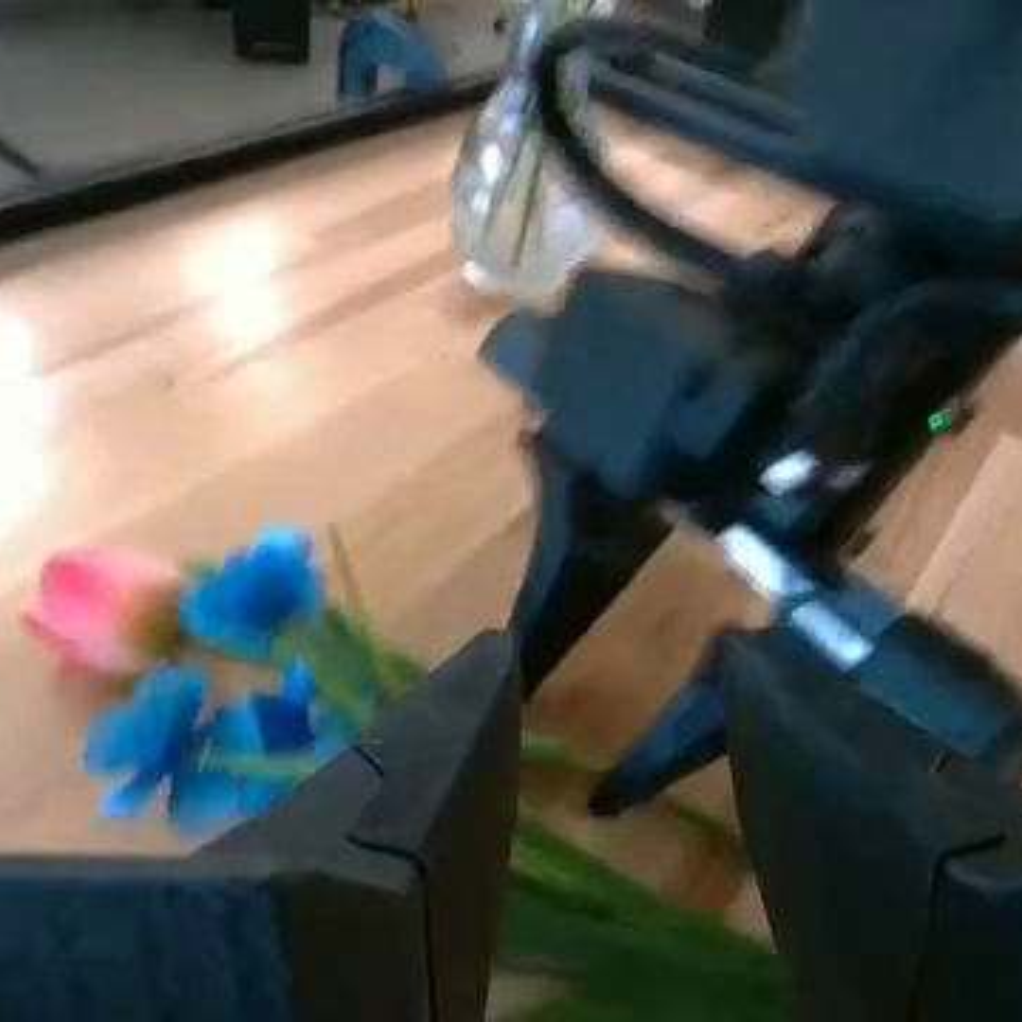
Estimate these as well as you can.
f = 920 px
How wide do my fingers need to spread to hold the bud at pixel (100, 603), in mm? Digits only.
42
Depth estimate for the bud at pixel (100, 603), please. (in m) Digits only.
0.246
